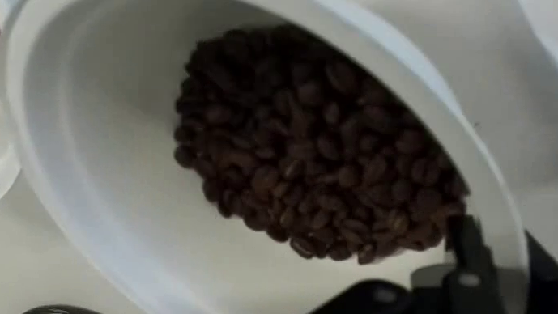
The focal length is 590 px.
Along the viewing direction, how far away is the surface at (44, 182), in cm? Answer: 20.4 centimetres
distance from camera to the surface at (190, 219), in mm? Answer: 231 millimetres
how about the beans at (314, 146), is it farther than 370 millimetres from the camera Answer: no
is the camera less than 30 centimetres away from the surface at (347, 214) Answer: yes
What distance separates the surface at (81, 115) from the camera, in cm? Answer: 20.3 centimetres
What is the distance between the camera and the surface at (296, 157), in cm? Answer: 20.1 centimetres
